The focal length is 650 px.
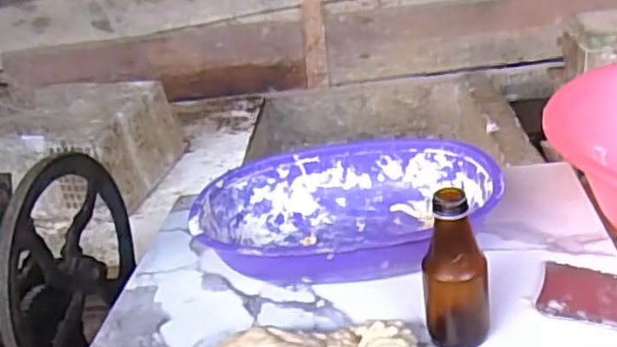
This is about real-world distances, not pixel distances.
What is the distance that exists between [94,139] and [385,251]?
819mm

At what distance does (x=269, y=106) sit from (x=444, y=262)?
4.556 feet

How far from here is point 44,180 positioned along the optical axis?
26.60 inches

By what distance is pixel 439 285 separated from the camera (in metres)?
0.501

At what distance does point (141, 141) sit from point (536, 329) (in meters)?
1.035

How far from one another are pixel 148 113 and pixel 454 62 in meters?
0.893

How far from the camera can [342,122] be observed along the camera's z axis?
1856mm

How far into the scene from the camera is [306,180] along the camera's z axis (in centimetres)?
74.8

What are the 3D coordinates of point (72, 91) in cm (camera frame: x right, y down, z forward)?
(-52.1, -18.1, 149.9)

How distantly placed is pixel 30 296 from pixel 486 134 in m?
1.055

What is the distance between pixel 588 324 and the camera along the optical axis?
0.511m

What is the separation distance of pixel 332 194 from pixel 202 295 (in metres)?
0.192

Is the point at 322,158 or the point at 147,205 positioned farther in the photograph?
the point at 147,205

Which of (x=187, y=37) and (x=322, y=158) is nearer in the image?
(x=322, y=158)

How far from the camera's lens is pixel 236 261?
59.4cm

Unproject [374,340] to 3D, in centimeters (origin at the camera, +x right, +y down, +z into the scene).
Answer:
(5.2, 13.1, 50.0)

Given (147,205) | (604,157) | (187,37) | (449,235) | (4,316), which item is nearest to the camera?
(449,235)

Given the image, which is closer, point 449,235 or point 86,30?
point 449,235

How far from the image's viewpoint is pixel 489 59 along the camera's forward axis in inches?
72.71

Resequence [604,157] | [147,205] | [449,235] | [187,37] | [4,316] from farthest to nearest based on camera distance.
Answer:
[187,37] > [147,205] > [604,157] > [4,316] > [449,235]

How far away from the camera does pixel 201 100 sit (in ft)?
5.974

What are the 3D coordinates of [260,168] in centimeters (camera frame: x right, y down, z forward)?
(-5.4, -0.5, 74.0)

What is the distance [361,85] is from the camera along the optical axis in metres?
1.810
